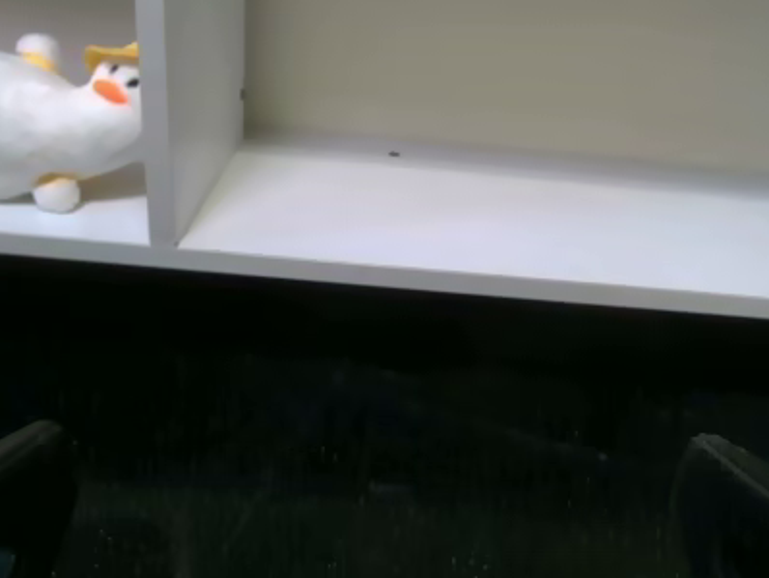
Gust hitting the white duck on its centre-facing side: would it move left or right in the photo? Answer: Left.
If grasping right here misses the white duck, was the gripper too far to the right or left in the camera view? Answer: Right.
